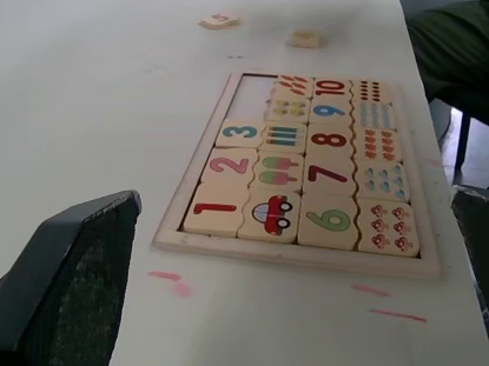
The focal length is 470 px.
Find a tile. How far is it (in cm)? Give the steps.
Location: (272, 212)
Endpoints: (244, 212), (298, 218)
Apparent size = √((298 - 244)² + (218 - 212)²) = 54 px
Physical size ≈ 2.7 cm
Distance = focal length · physical size / apparent size = 470 · 2.7 / 54 = 23.5 cm
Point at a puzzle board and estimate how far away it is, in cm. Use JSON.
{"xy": [306, 179], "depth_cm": 25.4}
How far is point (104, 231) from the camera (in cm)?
8.0
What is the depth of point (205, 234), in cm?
22.3
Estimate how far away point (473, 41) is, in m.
0.960
